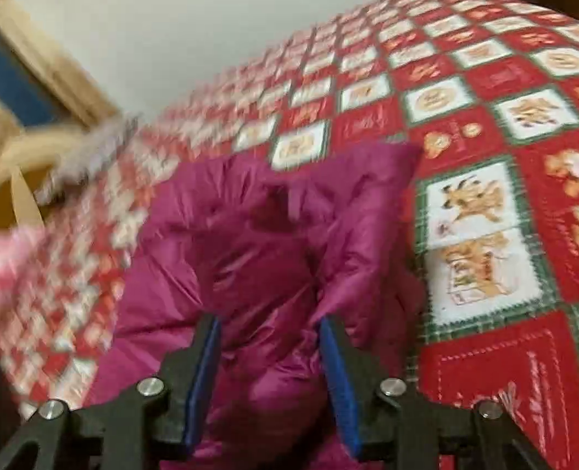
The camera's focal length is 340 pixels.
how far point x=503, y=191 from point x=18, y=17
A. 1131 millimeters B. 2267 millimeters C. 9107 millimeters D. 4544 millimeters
B
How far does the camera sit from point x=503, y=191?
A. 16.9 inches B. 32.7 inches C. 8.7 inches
C
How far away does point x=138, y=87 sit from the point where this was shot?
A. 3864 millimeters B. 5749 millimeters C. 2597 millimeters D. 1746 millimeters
D
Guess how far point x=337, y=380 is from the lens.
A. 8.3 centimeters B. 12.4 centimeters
A
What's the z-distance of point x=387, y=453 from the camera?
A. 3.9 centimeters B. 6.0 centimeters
B
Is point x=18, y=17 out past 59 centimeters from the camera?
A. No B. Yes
B
